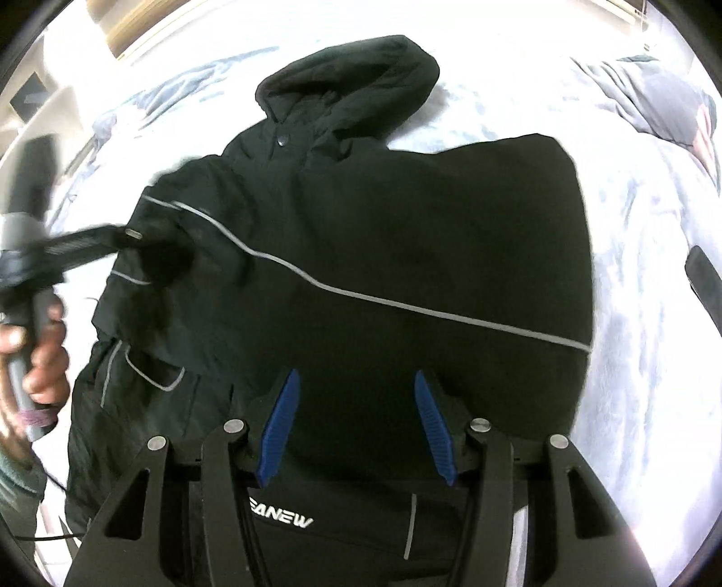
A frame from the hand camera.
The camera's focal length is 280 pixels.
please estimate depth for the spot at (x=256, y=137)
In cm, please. It's roughly 31.8cm from the lens.
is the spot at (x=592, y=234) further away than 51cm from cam No
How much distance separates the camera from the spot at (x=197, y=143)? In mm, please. I'd say 386mm.
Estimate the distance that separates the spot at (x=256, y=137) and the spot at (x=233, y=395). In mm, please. Around 329mm, point to point.
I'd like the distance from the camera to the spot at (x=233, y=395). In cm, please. About 21.0cm.
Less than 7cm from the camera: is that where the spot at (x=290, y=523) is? No
